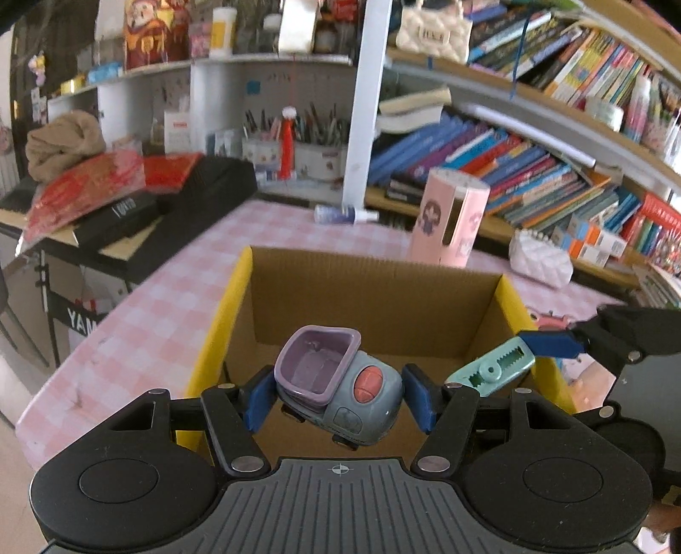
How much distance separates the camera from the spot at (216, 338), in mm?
182 mm
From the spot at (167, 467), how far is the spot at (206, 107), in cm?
80.7 cm
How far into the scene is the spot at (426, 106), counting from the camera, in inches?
19.4 in
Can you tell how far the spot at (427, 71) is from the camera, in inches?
19.7 in
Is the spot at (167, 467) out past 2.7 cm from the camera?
yes
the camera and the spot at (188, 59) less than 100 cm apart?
yes
